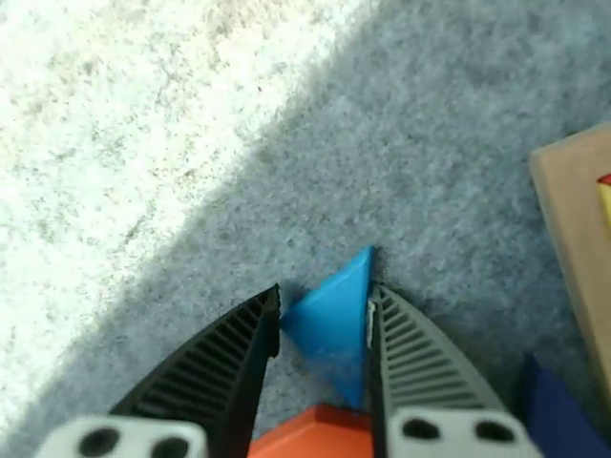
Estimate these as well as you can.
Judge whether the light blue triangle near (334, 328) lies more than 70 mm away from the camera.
Yes
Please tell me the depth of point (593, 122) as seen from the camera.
110 mm
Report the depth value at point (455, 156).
117 mm
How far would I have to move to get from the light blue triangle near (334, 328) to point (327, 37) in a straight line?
82 mm
